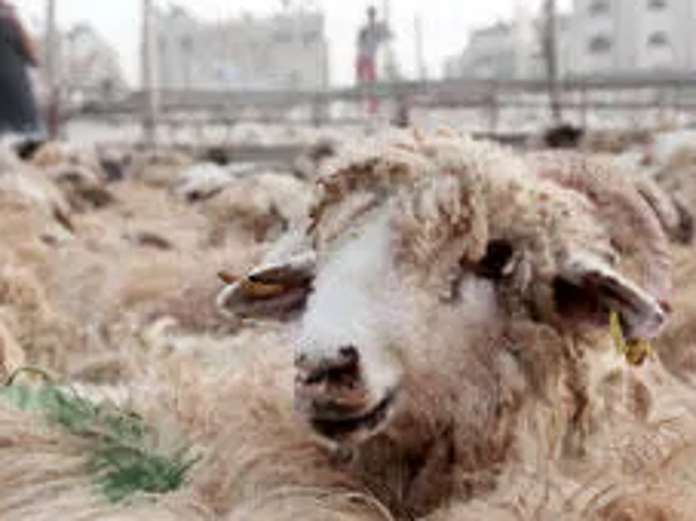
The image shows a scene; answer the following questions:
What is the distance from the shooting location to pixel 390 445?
332 centimetres

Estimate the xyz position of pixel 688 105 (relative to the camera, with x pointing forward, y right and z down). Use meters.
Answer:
(27.52, 4.82, -2.20)

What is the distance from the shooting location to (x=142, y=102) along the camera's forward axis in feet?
94.0

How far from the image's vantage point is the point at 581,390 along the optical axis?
11.8ft

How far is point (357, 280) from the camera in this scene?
3.43m

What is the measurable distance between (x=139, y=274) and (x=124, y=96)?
22834 mm

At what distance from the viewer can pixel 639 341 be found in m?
3.71

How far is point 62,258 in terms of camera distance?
879 cm

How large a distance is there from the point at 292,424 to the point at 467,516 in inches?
41.8

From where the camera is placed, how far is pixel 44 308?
6285mm

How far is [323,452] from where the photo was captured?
3283mm

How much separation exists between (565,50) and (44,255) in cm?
3383

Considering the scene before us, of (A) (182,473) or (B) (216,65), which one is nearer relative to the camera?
(A) (182,473)

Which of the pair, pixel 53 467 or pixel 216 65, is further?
pixel 216 65

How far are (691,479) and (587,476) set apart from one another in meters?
0.14

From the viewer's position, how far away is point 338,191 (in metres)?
3.69

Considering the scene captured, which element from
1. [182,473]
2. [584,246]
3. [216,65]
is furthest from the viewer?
[216,65]

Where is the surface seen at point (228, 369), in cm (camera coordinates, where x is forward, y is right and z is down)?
(413, -25, 23)

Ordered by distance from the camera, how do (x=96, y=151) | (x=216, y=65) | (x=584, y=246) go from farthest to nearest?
(x=216, y=65), (x=96, y=151), (x=584, y=246)

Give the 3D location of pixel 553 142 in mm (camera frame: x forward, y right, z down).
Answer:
(15653, 1653, -949)

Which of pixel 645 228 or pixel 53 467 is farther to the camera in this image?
pixel 645 228

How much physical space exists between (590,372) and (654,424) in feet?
1.18

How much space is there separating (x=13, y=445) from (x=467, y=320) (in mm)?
829
